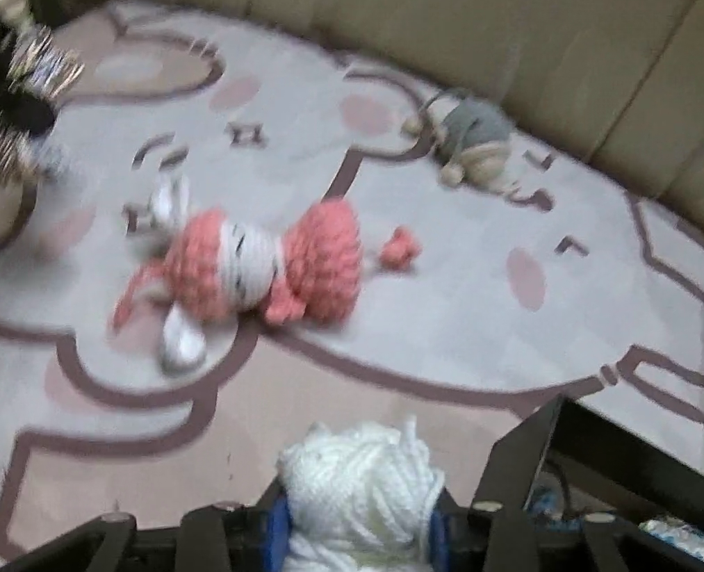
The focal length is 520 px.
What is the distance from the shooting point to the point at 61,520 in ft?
0.67

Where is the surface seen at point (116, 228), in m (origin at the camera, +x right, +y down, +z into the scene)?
(-0.155, -0.042, 0.316)

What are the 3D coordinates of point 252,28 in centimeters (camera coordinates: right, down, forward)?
(-9.2, -24.3, 43.3)

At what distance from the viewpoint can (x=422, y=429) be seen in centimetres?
26.8

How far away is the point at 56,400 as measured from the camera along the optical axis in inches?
9.40

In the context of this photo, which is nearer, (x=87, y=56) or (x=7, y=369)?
(x=7, y=369)

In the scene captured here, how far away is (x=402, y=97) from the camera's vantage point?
0.43 meters

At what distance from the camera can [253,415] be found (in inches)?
10.40

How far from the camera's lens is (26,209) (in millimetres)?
295

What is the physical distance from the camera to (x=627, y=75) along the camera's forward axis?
0.34m

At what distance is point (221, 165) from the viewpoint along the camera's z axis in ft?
1.22

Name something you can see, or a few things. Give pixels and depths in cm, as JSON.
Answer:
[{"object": "black open box", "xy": [664, 502], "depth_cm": 22.0}, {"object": "mat", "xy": [455, 321], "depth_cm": 31.6}]

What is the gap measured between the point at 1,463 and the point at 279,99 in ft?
1.13

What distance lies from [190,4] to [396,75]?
213 millimetres

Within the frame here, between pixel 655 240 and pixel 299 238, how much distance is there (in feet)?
1.03

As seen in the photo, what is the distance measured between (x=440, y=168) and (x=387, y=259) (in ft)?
0.38

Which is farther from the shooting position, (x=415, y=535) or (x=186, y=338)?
(x=186, y=338)

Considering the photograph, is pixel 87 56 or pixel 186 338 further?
pixel 87 56
